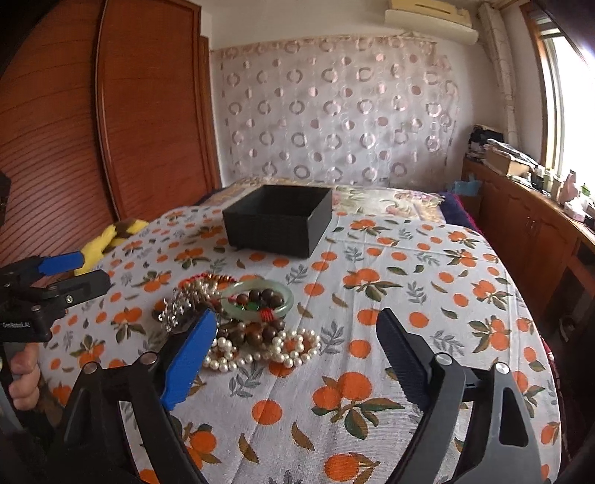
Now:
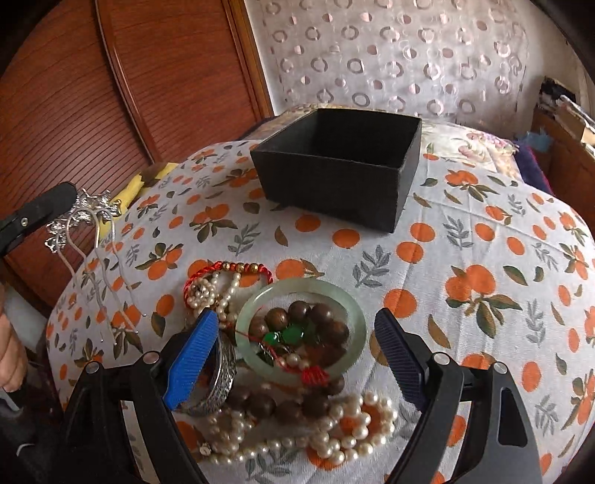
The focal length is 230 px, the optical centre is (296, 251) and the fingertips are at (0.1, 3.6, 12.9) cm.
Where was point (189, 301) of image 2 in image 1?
[182, 301]
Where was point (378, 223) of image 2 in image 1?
[299, 253]
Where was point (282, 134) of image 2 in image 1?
[240, 202]
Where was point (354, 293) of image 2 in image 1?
[287, 286]
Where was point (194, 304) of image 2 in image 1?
[186, 302]
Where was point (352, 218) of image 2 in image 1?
[284, 252]
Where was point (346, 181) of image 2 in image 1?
[278, 228]
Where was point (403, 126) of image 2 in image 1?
[318, 195]
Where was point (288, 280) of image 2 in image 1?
[248, 281]
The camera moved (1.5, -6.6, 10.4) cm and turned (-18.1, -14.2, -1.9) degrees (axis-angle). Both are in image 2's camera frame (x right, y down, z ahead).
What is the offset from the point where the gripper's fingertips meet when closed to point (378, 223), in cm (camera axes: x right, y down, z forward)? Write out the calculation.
Same point in image 1: (299, 253)
Lens distortion: small
With the camera's turn undone = (299, 253) rotated by (18.1, 14.2, 1.9) degrees = (361, 177)
Shift in y = 177 − 223 = -46 px
Pixels from centre = 177 − 251 = -74 px
Depth = (focal length × move down − pixels from centre × move ahead) ÷ shift = (230 × (-6.6) − (-74) × 10.4) ÷ (-46) = (-1518 − (-769.6)) ÷ (-46) = -748.4 ÷ (-46) = 16.3 cm
Right of the camera ≈ 6.1 cm
Down from the camera ≈ -2.1 cm
From the fingertips = (right, down, depth) − fingertips = (6.1, -2.1, 16.3) − (0.1, 3.6, 12.9) = (6.0, -5.7, 3.4) cm
Between the fingers? no
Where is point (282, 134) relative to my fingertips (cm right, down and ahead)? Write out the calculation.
Same point in image 1: (240, 202)
Lens distortion: too large to triangulate
Depth by eye ≈ 20.7 cm
Right of the camera ≈ -1.4 cm
Down from the camera ≈ -11.6 cm
From the fingertips = (right, down, depth) − fingertips = (-1.4, -11.6, 20.7) − (0.1, 3.6, 12.9) = (-1.5, -15.2, 7.8) cm
Between the fingers? no
